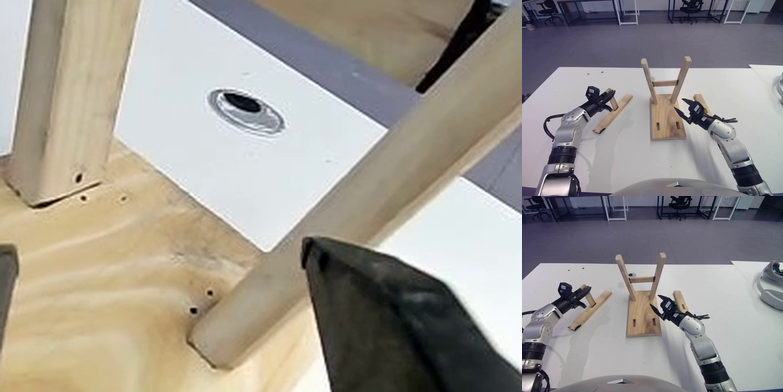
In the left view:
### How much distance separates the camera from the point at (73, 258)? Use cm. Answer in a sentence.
The point at (73, 258) appears at a camera distance of 19 cm.

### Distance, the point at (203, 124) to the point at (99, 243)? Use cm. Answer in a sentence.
The distance separating the point at (203, 124) and the point at (99, 243) is roughly 16 cm.

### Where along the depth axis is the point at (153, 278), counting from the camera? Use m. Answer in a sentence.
Looking through the camera, the point at (153, 278) is about 0.20 m away.

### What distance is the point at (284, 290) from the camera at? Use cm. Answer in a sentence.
The point at (284, 290) sits 16 cm from the camera.

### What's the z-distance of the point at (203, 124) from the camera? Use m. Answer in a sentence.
Measured from the camera, the point at (203, 124) is 0.35 m away.

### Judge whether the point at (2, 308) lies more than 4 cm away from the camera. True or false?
true

